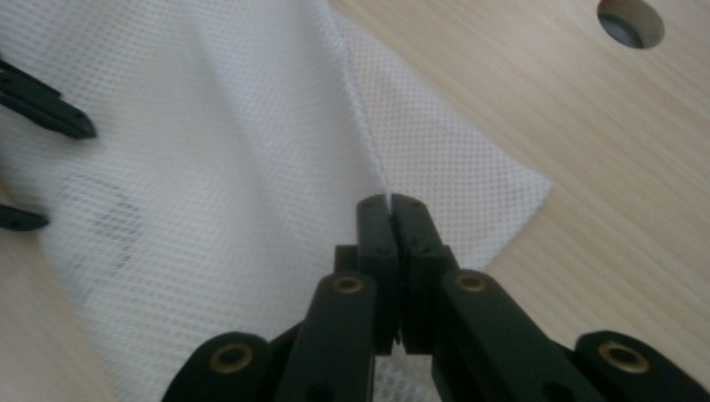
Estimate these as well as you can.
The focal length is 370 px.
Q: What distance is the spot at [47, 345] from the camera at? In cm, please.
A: 15.9 centimetres.
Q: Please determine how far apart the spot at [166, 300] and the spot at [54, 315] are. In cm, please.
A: 6.1 centimetres.
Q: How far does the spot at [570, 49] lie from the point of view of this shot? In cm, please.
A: 24.5 centimetres.
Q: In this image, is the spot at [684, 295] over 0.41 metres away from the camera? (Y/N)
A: N.
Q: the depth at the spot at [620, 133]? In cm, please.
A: 22.7 centimetres.
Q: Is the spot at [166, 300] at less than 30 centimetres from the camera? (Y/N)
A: Y.
